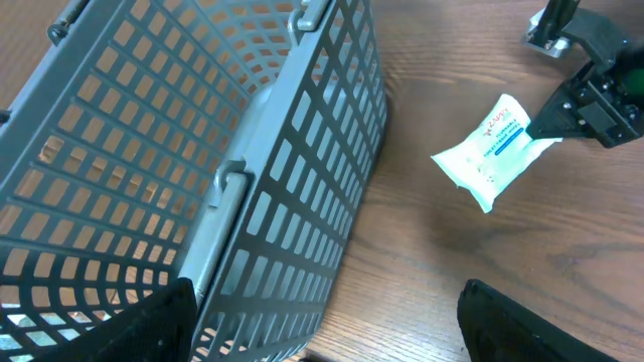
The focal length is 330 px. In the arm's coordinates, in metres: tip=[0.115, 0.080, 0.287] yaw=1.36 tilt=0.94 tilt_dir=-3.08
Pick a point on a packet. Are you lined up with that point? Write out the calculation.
Packet: pixel (484, 164)
Going straight down, the gripper lands at: (422, 323)
Error right in the picture ≈ 0.091 m
Error up in the picture ≈ 0.165 m
Picture right, in the arm's axes = (cos(yaw), sin(yaw)) = (cos(1.36), sin(1.36)) = (0.209, 0.978)
Picture up, in the arm's axes = (-sin(yaw), cos(yaw)) = (-0.978, 0.209)
Move = error right · picture right + error up · picture up = 0.091 · (0.209, 0.978) + 0.165 · (-0.978, 0.209) = (-0.142, 0.123) m
Target = tip + move = (0.115, 0.080) + (-0.142, 0.123) = (-0.027, 0.203) m
Length of the move = √((-0.142)² + 0.123²) = 0.188 m
Lined up (within 0.02 m)? 0.188 ≥ 0.02, so no
